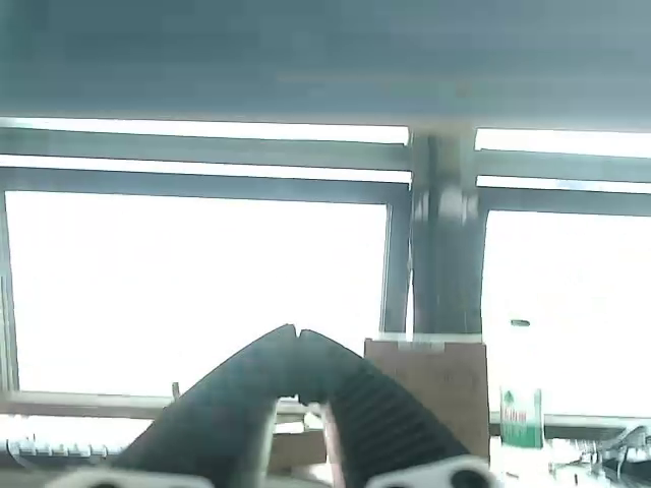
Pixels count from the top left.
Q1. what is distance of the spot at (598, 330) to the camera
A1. 85.5 centimetres

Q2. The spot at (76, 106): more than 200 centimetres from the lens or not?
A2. No

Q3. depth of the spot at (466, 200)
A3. 79.1 centimetres

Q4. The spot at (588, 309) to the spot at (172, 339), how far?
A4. 78.6 centimetres

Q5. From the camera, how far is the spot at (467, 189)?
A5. 79.2 centimetres

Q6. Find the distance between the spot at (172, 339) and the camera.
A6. 88.3 centimetres

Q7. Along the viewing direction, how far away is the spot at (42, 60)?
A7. 76.8 centimetres

